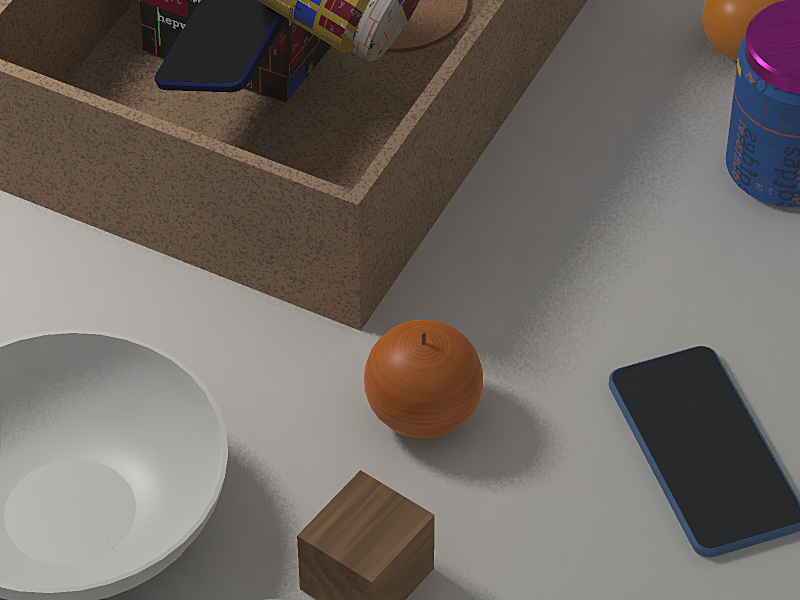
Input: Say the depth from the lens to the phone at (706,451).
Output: 172 cm.
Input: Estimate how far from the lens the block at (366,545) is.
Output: 161 cm.
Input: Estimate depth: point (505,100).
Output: 190 cm.
